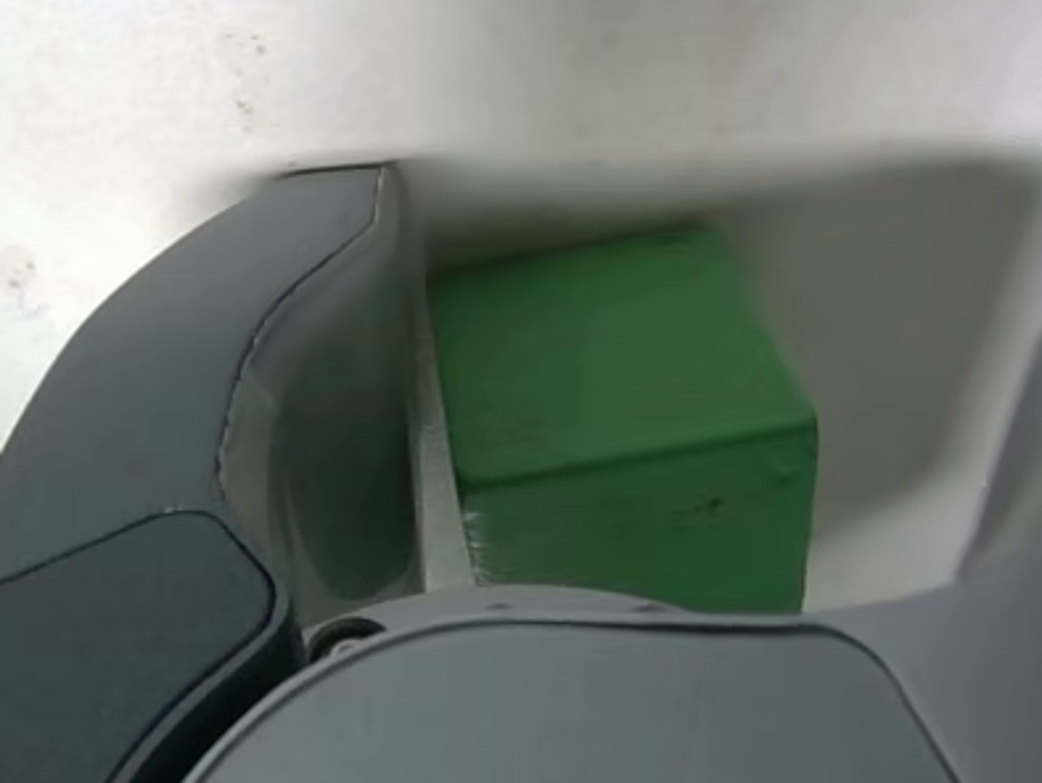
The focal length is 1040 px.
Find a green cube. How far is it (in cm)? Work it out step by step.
Position in the image: (617, 408)
Edges: (454, 460), (809, 407)
Span in the image = √((809 − 454)² + (460 − 407)²) = 359 px
Actual span ≈ 4.0 cm
Distance from the camera = focal length × actual span / span in the image = 1040 × 4.0 / 359 = 11.6 cm
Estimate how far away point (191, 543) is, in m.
0.07
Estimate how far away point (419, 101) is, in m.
0.13
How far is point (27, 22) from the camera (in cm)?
12.0
